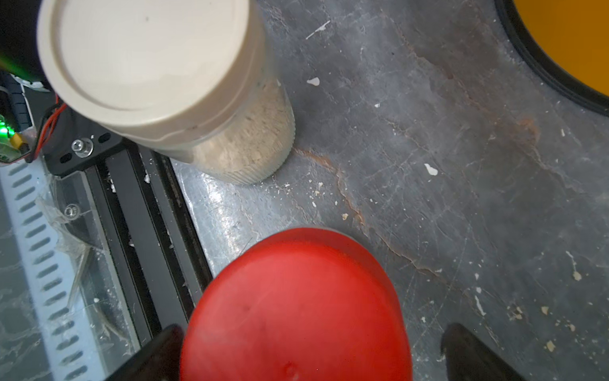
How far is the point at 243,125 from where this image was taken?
0.401ft

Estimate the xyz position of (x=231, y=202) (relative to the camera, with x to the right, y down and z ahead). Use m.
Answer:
(-0.059, 0.009, 0.218)

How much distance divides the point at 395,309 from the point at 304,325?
26mm

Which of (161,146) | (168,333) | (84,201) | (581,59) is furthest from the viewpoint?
(84,201)

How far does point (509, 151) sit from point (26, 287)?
393 mm

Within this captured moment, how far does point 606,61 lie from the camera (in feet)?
0.57

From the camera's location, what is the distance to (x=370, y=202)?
0.21 metres

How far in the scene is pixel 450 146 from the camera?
205 mm

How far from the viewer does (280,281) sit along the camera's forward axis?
0.241 feet

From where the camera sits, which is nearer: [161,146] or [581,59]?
[161,146]

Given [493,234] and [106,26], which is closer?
[106,26]

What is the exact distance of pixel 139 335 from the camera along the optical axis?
0.695 ft

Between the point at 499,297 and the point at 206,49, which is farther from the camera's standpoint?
the point at 499,297

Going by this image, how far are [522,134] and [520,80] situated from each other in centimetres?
4.2

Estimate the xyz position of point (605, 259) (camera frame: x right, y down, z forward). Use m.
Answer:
(0.218, 0.047, 0.184)

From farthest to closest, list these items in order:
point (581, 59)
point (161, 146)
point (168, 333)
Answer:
point (581, 59)
point (161, 146)
point (168, 333)

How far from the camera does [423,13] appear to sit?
0.722ft

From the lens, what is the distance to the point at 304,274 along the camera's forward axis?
2.88 inches

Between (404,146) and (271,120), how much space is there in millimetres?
116

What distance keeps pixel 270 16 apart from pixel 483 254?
252 millimetres

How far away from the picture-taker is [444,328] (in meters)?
0.19

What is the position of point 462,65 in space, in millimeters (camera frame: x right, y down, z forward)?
(130, -95, 211)

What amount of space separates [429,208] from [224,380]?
6.98 inches
